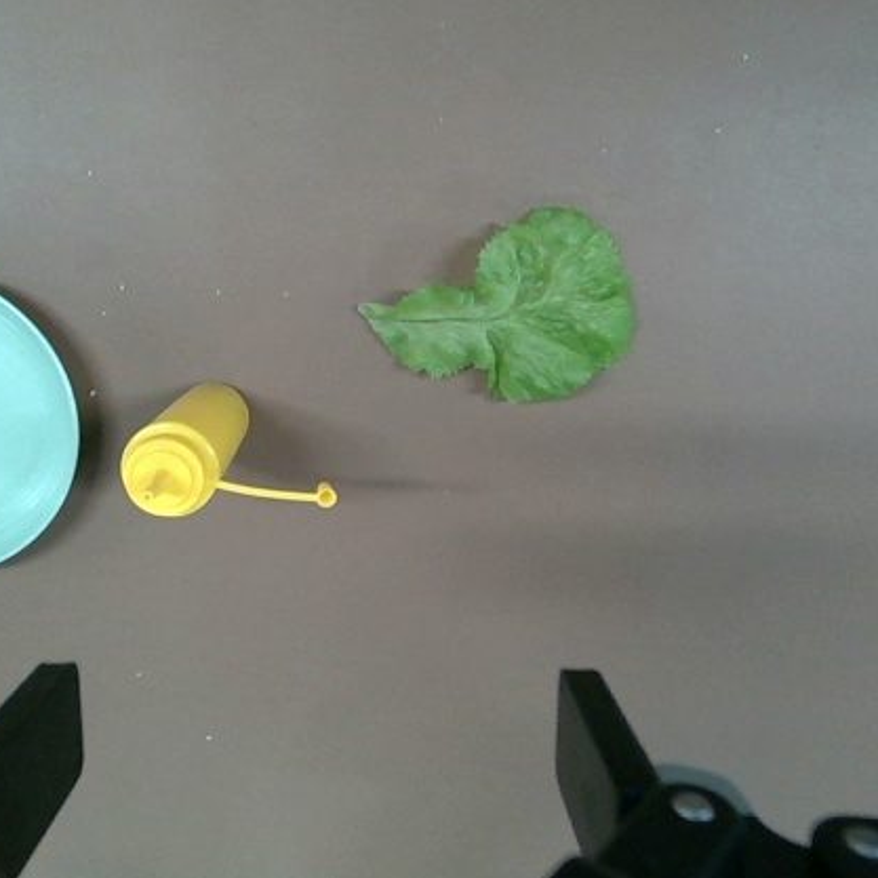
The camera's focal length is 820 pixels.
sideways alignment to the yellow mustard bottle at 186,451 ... Left by 8cm
